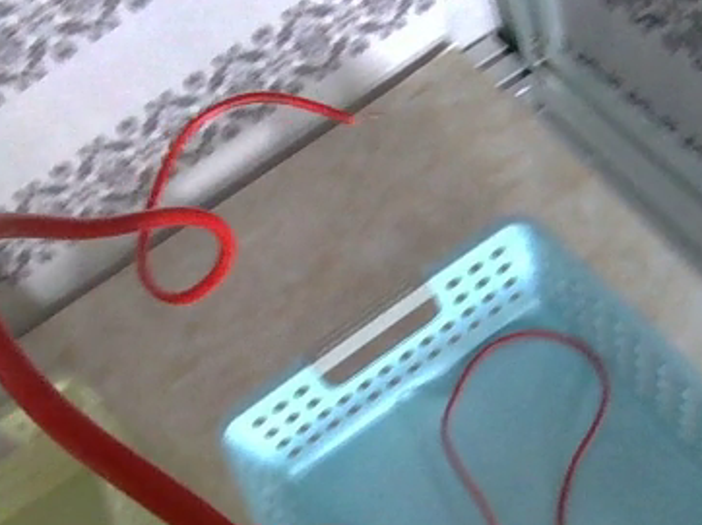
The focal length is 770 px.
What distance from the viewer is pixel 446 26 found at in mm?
622

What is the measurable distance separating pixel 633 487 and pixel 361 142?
321 millimetres

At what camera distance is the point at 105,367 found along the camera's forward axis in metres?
0.571

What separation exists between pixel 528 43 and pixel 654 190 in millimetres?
166

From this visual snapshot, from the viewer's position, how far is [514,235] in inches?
16.62

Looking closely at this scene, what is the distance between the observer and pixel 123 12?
0.495m

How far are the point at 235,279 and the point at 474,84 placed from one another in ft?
0.773

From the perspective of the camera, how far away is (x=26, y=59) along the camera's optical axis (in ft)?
1.598

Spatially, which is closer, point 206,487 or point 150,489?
point 150,489

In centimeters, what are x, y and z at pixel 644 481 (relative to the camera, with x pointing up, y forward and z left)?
(-11.4, 40.4, -15.2)

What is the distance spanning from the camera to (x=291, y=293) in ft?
1.800

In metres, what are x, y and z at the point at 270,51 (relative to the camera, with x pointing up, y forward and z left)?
(0.156, 0.566, 0.060)

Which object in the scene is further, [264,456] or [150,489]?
[264,456]

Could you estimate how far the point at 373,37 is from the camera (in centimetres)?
59.9

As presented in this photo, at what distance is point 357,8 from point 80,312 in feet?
1.064

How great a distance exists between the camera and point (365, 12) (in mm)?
580

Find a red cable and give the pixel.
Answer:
(99, 456)

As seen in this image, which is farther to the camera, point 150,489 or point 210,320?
point 210,320
